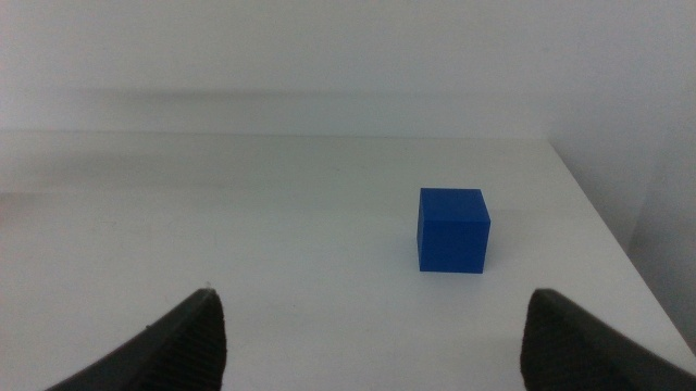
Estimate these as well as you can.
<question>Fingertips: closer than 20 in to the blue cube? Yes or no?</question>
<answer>yes</answer>
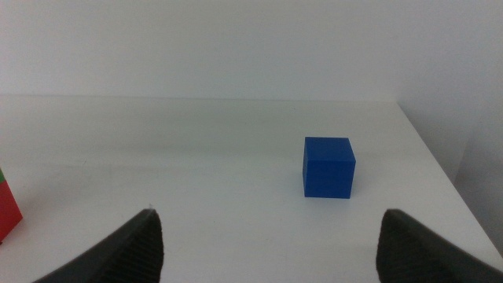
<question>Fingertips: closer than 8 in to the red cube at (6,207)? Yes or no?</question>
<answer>no</answer>
